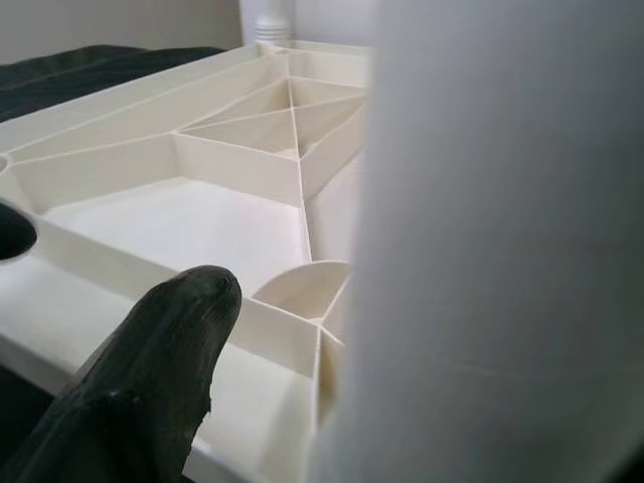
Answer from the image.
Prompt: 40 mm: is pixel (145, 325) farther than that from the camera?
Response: Yep.

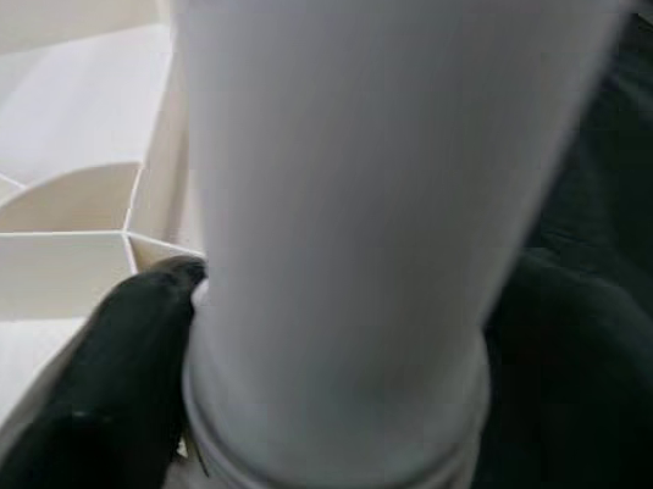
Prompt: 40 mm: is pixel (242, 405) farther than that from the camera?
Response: Yep.

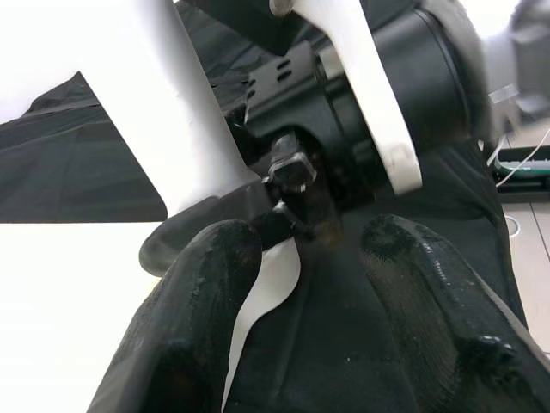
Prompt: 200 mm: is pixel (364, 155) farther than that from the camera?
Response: Nope.

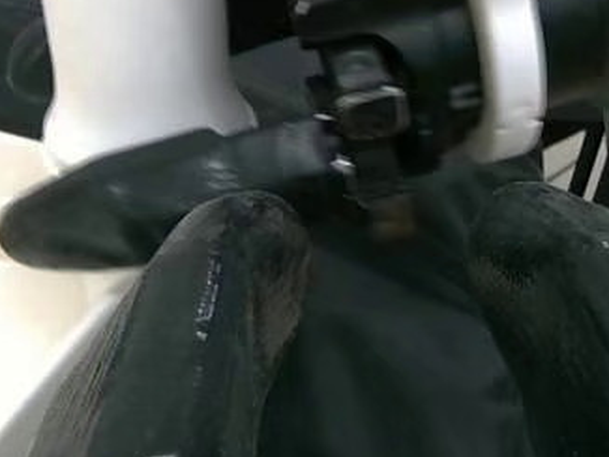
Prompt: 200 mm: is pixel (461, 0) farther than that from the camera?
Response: Nope.

